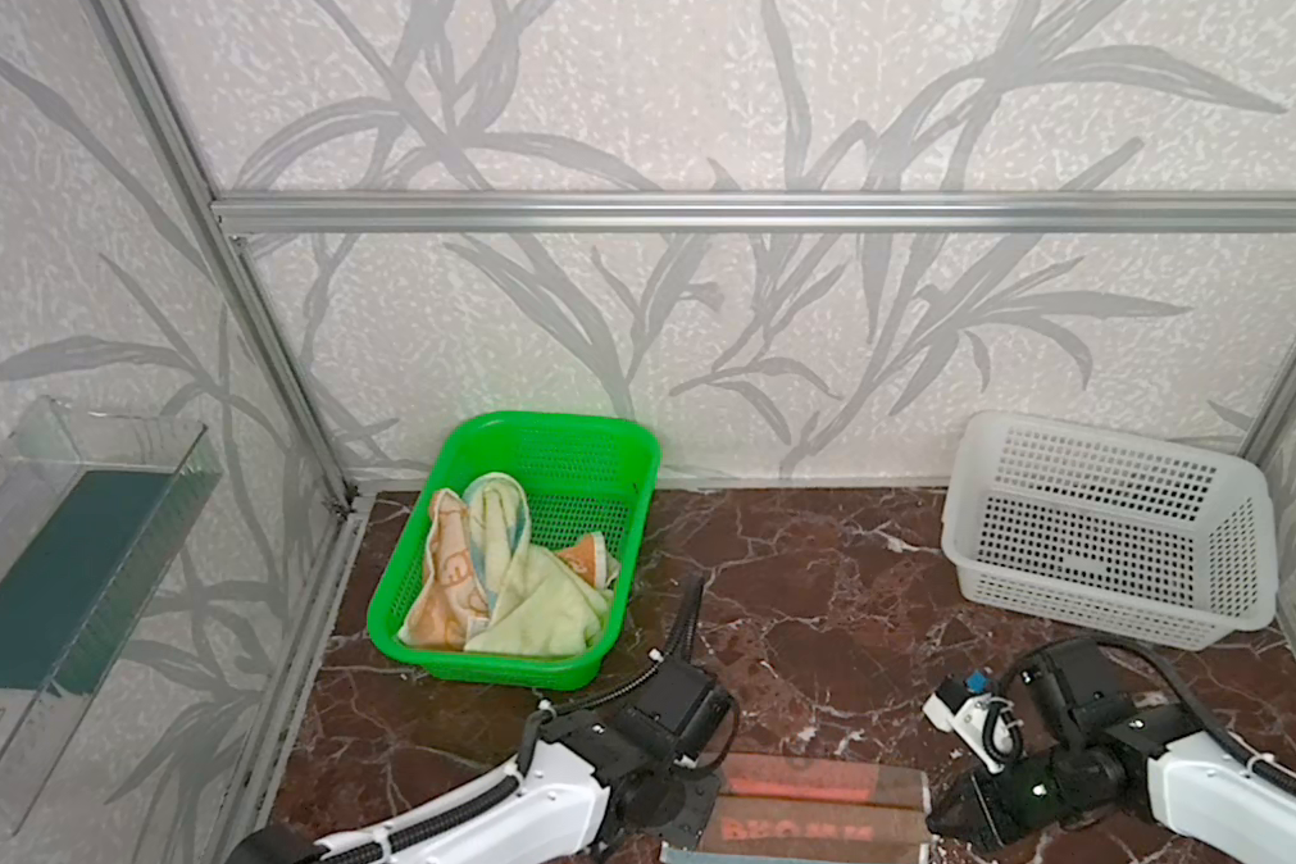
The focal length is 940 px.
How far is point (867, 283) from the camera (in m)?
1.063
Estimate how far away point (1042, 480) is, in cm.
120.7
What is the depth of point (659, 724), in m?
0.693
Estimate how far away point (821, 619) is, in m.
1.108
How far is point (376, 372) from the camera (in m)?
1.143
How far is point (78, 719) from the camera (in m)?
0.638
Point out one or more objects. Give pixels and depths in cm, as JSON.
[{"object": "yellow green towel", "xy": [539, 603], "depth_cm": 103.8}, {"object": "peach patterned towel", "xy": [450, 604], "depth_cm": 103.4}, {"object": "green plastic basket", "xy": [514, 562], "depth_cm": 106.6}, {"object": "aluminium frame crossbar", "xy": [739, 210], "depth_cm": 96.7}, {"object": "white plastic basket", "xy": [1169, 542], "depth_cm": 117.5}]
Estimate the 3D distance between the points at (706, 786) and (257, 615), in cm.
62.2
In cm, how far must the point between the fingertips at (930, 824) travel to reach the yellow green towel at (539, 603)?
47.6
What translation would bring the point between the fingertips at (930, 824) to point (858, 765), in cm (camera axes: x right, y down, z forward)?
-5.3, -3.0, 11.5
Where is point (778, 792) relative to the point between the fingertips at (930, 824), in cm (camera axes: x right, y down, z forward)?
-13.6, -1.0, 8.3
